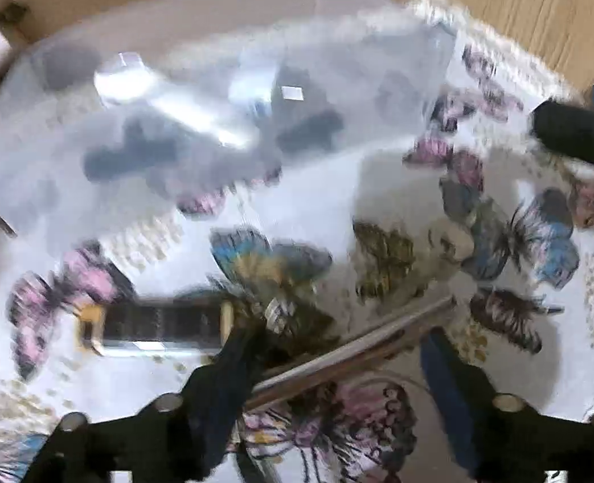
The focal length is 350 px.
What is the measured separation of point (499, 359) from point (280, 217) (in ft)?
0.414

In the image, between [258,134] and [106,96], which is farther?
[106,96]

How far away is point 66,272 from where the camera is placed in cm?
15.5

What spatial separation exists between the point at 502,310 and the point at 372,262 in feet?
0.224

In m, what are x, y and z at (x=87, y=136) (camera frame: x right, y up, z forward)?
(-0.098, 0.047, 0.135)

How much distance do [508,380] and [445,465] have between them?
4.8 centimetres

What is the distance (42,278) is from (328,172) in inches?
6.80

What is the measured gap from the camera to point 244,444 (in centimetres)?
11.5

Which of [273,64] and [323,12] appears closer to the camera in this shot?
[273,64]

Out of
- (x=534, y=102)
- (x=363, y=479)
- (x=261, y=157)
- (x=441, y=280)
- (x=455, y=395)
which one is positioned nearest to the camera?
(x=455, y=395)

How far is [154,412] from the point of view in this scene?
0.234 feet

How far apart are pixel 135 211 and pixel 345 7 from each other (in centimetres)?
21.3

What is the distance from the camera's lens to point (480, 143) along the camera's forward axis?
0.707ft

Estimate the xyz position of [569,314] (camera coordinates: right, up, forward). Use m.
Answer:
(0.138, -0.037, 0.136)

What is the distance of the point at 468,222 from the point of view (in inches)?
6.94

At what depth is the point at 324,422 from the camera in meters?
0.121

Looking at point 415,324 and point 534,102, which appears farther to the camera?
point 534,102

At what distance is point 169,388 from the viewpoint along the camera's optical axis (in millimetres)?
127

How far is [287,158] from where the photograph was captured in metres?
0.190

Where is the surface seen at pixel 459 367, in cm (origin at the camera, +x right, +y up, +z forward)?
(4.3, -3.4, 8.3)

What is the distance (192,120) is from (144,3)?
15.2cm

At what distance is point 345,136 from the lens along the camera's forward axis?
195 millimetres

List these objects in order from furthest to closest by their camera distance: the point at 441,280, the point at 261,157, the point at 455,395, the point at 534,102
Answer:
the point at 534,102 → the point at 261,157 → the point at 441,280 → the point at 455,395
